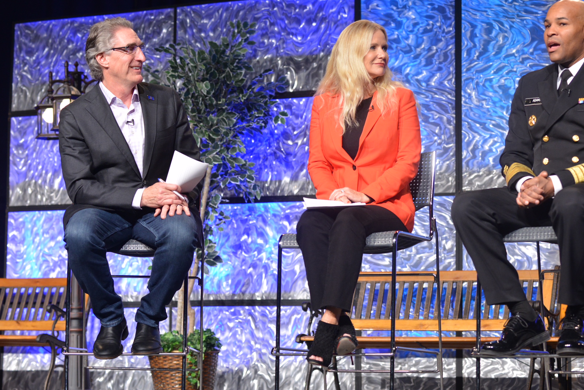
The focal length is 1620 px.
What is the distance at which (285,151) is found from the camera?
1087 cm

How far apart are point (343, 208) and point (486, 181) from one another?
4.19 metres

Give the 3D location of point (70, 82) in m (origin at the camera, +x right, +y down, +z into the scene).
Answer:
(-1.41, -0.72, 10.38)

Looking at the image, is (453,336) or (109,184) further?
(453,336)

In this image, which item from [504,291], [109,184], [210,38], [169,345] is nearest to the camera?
[504,291]

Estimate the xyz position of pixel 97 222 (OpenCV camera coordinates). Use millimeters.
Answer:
(-752, 106, 6279)

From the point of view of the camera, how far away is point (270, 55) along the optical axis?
11.1m

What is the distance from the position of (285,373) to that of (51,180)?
7.93 feet

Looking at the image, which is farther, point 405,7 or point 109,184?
point 405,7

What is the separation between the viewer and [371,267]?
10.5 metres

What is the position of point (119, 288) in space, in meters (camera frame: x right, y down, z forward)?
(-1.20, 0.65, 11.30)

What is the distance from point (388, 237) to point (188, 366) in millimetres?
3750

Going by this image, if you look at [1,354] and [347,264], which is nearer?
[347,264]

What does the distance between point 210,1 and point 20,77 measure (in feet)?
5.47

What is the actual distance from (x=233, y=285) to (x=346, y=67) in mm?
4170

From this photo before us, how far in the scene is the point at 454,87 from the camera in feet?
33.9

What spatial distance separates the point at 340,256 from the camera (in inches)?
227

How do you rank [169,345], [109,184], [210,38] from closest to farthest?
[109,184] < [169,345] < [210,38]

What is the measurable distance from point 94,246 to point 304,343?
3.78 metres

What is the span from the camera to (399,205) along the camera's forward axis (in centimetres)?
644

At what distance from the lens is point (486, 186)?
392 inches

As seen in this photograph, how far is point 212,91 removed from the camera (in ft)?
33.0

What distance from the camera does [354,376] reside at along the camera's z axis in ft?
33.9
